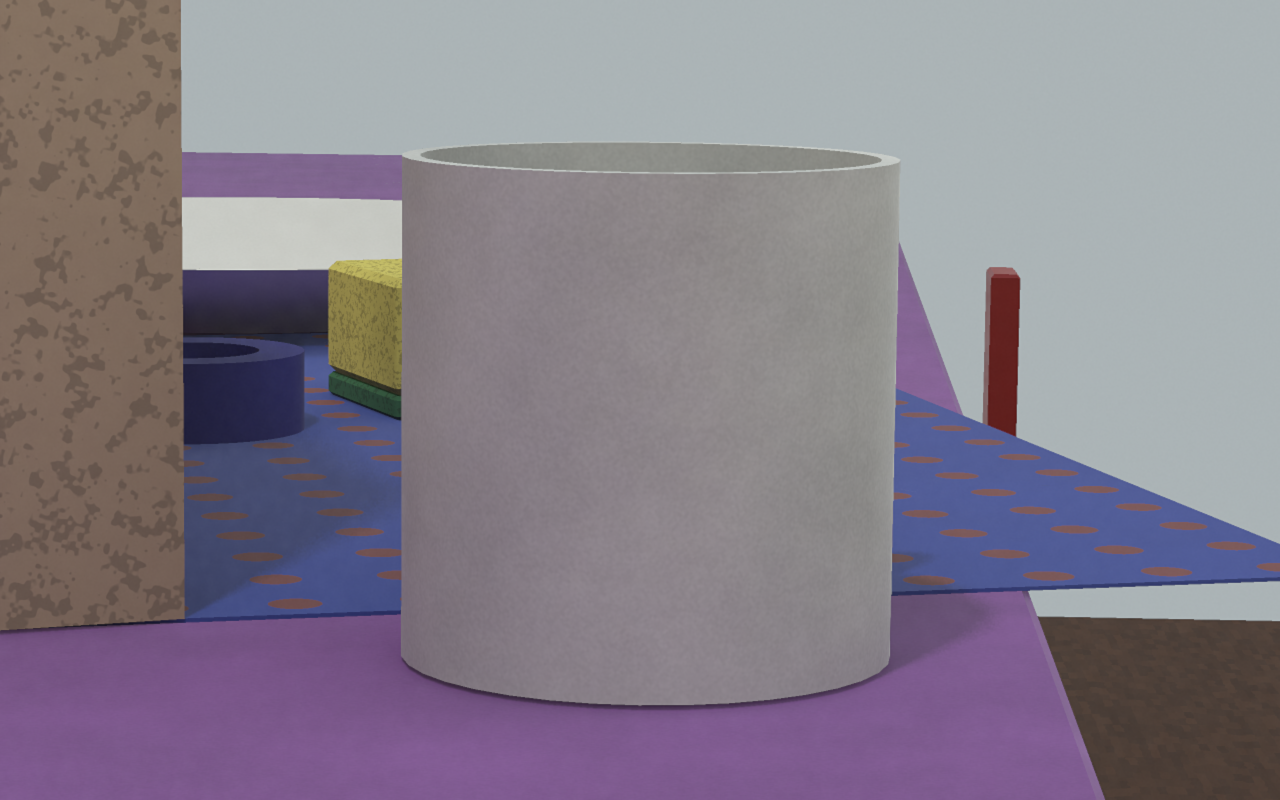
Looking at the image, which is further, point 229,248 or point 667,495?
point 229,248

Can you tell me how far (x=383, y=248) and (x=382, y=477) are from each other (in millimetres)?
445

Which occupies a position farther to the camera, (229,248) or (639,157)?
(229,248)

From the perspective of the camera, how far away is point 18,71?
1.912 feet

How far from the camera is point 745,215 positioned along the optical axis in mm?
534

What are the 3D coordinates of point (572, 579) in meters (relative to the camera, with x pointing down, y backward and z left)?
(0.028, -0.541, 0.011)

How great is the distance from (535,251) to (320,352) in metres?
0.460

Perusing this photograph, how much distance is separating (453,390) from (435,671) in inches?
1.84

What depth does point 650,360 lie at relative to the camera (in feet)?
1.753

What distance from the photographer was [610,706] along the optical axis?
1.785 feet

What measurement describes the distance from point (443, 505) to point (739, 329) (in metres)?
0.057

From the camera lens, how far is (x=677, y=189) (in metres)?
0.531

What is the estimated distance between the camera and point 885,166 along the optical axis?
1.820ft

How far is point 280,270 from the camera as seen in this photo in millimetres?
981

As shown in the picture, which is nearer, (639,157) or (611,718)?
(611,718)

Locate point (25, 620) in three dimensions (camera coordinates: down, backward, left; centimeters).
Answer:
(3.8, -59.5, 10.6)

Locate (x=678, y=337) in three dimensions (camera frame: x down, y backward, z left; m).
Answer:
(-0.010, -0.534, -0.006)

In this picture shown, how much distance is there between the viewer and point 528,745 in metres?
0.517

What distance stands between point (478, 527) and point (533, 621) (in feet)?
0.058

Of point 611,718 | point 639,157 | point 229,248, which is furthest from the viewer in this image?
point 229,248

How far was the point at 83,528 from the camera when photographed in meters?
0.597

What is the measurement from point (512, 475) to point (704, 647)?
4.0 cm

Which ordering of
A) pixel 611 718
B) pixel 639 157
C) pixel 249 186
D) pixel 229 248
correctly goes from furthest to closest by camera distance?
1. pixel 249 186
2. pixel 229 248
3. pixel 639 157
4. pixel 611 718
